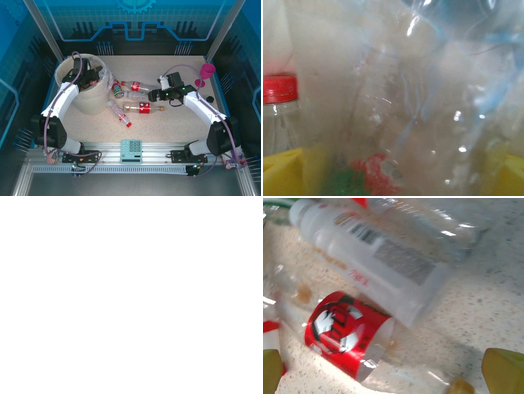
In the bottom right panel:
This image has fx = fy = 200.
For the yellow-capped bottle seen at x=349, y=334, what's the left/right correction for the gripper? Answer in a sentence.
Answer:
Relative to the jaws, the side-to-side position of the yellow-capped bottle seen at x=349, y=334 is 0.027m left.
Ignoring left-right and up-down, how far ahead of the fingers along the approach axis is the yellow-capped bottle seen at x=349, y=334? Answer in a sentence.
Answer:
Along the gripper's pointing direction, the yellow-capped bottle seen at x=349, y=334 lies ahead of the fingertips by 0.071m.
